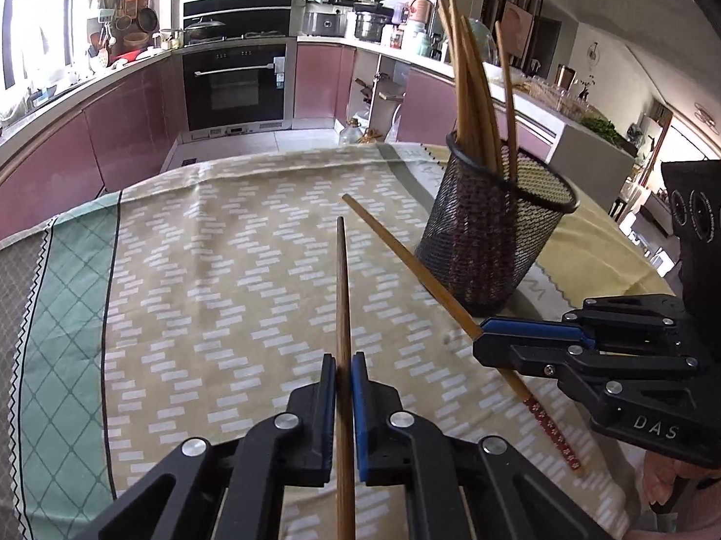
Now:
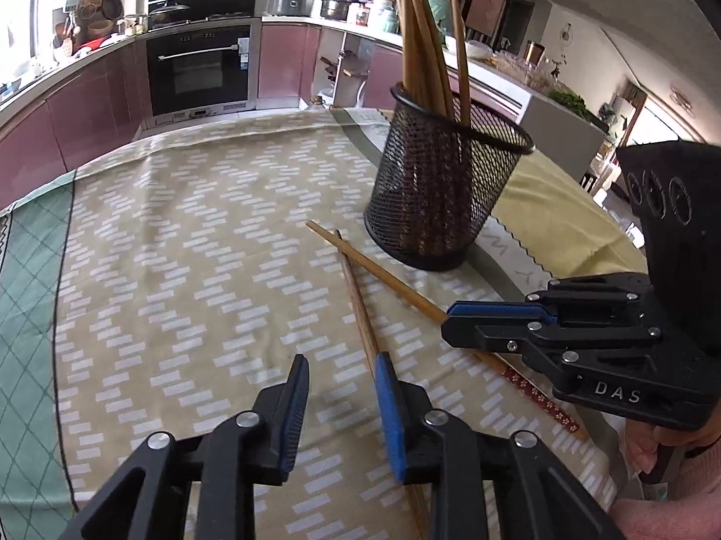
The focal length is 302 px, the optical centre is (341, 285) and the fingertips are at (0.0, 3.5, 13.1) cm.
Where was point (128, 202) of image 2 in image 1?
[177, 231]
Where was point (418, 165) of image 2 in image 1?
[469, 217]
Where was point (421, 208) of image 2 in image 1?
[470, 259]
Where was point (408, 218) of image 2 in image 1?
[457, 268]
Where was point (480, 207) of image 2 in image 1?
[524, 258]
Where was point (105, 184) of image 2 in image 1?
[152, 210]
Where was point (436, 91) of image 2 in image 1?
[488, 144]
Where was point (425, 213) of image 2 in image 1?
[474, 263]
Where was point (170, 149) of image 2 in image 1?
[219, 179]
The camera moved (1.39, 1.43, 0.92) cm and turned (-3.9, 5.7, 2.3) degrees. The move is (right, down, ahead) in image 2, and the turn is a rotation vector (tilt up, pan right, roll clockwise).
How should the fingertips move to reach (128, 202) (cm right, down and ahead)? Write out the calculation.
Same point in image 1: (177, 231)
Lens distortion: too large to triangulate
Depth by eye ≈ 18.1 cm
Right of the camera ≈ -16.3 cm
Down from the camera ≈ -6.4 cm
From the fingertips = (right, down, depth) - fingertips = (-16.3, -6.4, 18.1) - (0.0, 3.5, 13.1) = (-16.3, -9.9, 5.0) cm
Would the fingertips close on that exact spot? no
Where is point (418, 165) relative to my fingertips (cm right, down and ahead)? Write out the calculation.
Same point in image 1: (469, 217)
Lens distortion: too large to triangulate
Depth by eye ≈ 14.4 cm
Right of the camera ≈ 4.0 cm
Down from the camera ≈ -6.2 cm
From the fingertips = (right, down, depth) - fingertips = (4.0, -6.2, 14.4) - (0.0, 3.5, 13.1) = (4.0, -9.7, 1.3) cm
Would the fingertips close on that exact spot? no
